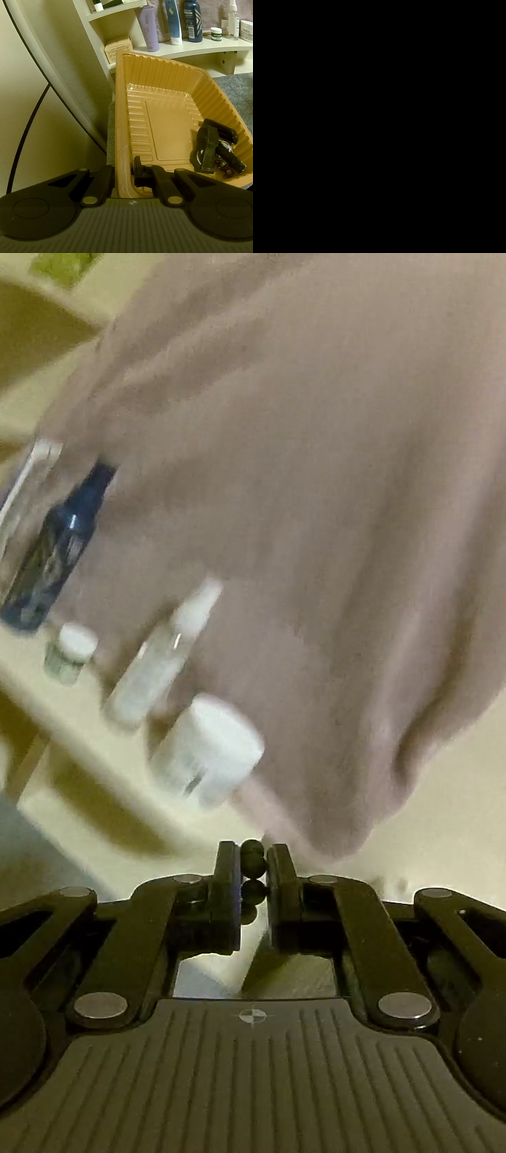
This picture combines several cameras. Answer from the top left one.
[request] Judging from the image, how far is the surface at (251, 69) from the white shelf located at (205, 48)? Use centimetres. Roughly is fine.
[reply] approx 23 centimetres
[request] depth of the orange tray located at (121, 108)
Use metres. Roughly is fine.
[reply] The orange tray located at (121, 108) sits about 0.16 metres away.
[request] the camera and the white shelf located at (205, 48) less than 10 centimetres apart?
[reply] No
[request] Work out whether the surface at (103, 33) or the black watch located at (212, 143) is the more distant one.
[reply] That's the surface at (103, 33).
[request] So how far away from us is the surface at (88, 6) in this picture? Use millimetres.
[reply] 222 millimetres from the camera.
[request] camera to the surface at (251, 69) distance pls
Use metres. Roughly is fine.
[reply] Estimated at 0.31 metres.
